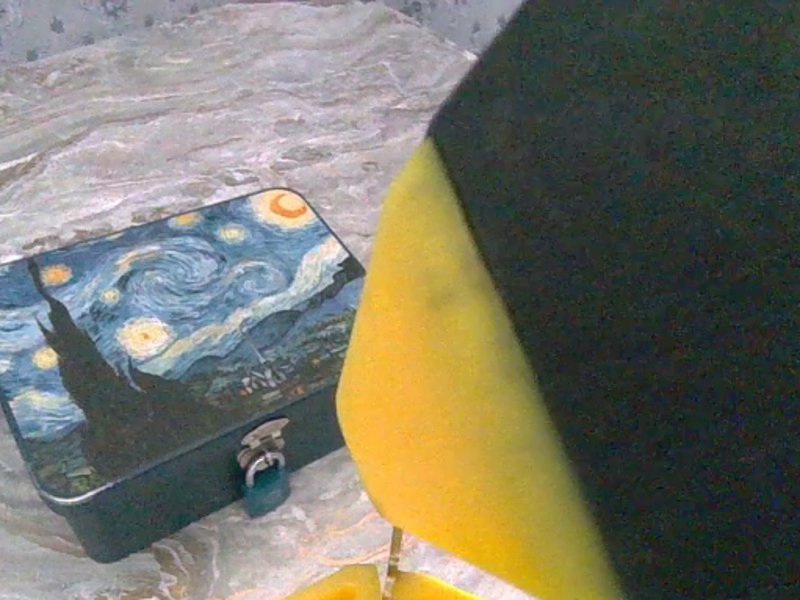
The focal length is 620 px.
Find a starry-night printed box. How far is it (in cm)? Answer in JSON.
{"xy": [138, 345], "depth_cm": 26.6}
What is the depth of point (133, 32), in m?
0.552
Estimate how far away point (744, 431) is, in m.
0.035
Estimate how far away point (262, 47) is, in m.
0.571
